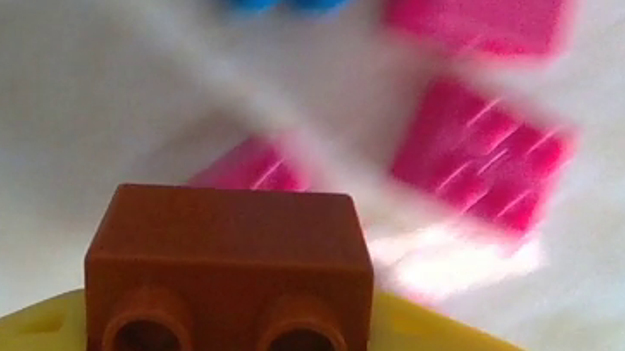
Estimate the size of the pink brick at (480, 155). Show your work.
True span ≈ 3.5 cm
Opposite edges: (412, 124), (551, 188)
Span in the image = √((551 − 412)² + (188 − 124)²) = 153 px
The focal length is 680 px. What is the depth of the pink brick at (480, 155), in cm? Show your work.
Distance = focal length × true span ÷ span in the image = 680 × 3.5 ÷ 153 = 15.6 cm
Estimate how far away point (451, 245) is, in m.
0.18
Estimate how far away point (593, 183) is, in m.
0.18
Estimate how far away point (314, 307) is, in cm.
7.3
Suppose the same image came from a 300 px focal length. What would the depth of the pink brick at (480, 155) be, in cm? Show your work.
Distance = focal length × true span ÷ span in the image = 300 × 3.5 ÷ 153 = 6.9 cm
